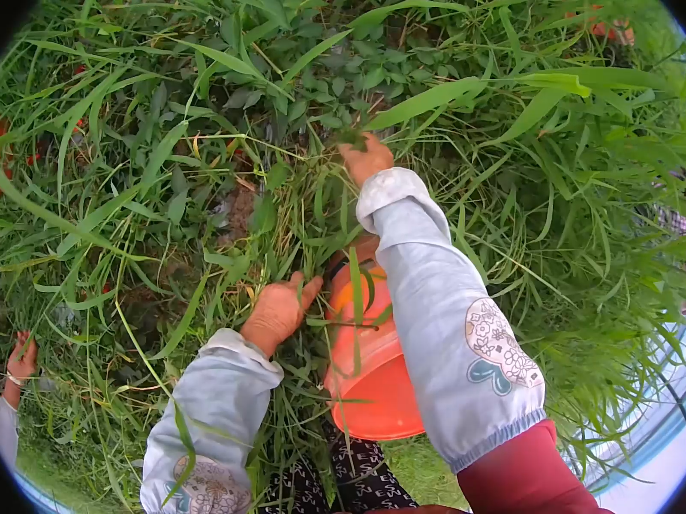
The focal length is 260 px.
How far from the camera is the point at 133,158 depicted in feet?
0.824

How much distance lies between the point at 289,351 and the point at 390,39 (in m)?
0.552

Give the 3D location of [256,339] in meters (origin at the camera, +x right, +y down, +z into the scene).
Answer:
(-0.123, 0.116, 0.347)

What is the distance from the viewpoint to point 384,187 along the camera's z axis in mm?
282

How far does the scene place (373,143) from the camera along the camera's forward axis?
34.7cm

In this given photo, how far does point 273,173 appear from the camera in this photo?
276 mm

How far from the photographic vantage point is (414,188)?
273 mm

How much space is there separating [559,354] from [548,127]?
0.363 metres

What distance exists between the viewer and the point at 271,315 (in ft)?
1.230

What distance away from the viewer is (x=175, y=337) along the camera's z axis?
22.5cm

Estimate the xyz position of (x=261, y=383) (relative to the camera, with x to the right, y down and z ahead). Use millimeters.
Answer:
(-101, 156, 288)

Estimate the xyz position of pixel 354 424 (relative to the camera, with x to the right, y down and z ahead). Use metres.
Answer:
(0.019, 0.302, 0.404)

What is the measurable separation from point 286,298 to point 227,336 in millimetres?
115

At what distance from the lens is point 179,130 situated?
17.4cm

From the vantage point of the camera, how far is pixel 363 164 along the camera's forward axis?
32.9 cm

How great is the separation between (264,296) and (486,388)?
33.0 centimetres
